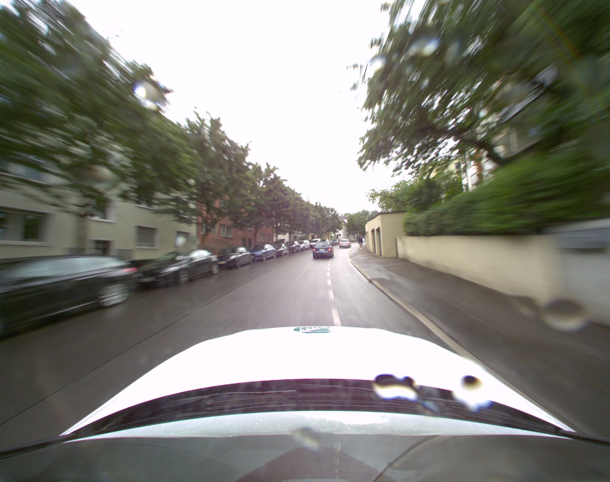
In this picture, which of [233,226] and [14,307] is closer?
[14,307]

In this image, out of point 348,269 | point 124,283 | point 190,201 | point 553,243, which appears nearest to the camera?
point 553,243

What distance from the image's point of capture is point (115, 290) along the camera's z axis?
6.27m

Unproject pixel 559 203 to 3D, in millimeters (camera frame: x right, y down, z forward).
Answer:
(4222, -595, 3860)

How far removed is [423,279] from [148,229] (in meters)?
17.7

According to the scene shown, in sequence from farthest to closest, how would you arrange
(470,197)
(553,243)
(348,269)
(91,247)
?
(91,247) > (348,269) > (470,197) > (553,243)

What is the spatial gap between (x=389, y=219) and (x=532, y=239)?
12193 mm

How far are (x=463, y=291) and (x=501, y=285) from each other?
2.61 feet

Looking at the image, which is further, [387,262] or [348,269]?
[387,262]

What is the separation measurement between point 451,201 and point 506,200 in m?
2.48

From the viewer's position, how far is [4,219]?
1207cm

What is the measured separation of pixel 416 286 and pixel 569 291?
299 centimetres

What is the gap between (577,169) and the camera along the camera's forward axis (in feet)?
12.9

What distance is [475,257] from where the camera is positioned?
6386 mm

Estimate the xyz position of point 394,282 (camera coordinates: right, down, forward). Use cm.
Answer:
(273, 135, 727)

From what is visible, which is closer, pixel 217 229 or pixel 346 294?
pixel 346 294

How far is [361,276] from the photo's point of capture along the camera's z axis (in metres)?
9.53

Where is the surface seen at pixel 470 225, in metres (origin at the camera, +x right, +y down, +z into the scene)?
(4.28, -0.38, 6.08)

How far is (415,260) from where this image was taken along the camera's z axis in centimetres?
1162

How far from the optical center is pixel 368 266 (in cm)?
1212

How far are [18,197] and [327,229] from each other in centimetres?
5358

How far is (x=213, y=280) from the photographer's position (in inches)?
393

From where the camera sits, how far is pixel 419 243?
1067 cm
